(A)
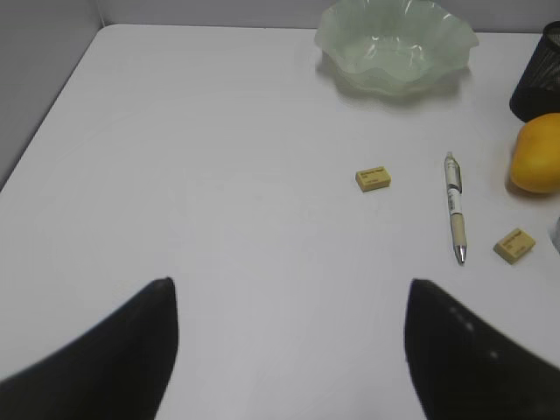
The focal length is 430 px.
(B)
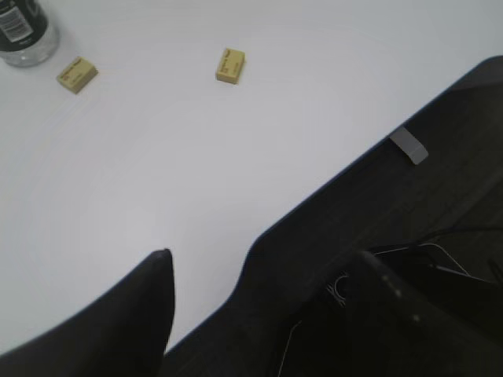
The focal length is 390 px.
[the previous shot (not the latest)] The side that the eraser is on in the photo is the right.
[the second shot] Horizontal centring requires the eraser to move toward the right.
